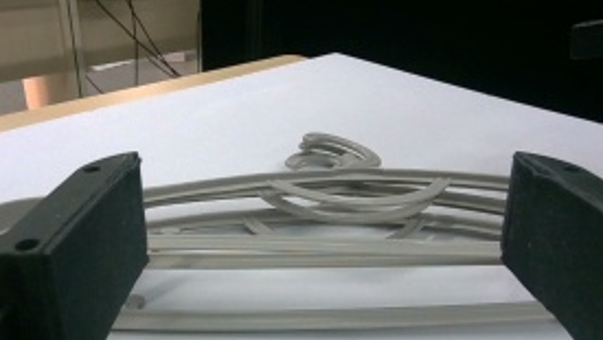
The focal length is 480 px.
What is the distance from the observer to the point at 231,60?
5.110 feet

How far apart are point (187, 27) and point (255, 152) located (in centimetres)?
154.2

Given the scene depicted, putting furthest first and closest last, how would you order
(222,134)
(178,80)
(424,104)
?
(178,80), (424,104), (222,134)

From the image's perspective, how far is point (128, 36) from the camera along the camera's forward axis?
1.664m

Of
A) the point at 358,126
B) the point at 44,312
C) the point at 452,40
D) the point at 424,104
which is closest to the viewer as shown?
the point at 44,312

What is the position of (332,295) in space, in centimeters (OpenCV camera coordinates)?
(1.7, 6.9, 26.7)

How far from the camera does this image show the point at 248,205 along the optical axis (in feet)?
1.108

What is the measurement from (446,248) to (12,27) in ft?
5.212

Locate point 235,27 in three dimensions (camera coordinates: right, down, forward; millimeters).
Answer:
(-212, -461, 1501)

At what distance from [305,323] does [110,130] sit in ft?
0.943

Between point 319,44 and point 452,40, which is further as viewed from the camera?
point 319,44

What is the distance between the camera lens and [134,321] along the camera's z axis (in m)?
0.237

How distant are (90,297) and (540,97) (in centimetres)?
106.5

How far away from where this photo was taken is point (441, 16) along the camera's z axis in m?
1.090

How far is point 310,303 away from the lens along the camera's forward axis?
0.852ft

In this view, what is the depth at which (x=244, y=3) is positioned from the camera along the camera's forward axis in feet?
4.818

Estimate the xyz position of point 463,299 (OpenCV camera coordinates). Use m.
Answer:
(0.090, 0.072, 0.271)

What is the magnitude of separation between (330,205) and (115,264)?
0.749ft

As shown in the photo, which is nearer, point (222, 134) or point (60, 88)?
point (222, 134)

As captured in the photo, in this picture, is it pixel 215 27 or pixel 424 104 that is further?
pixel 215 27

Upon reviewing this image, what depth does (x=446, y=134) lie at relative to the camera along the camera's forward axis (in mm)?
474

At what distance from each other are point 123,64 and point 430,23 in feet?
3.685

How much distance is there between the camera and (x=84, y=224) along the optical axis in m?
0.074
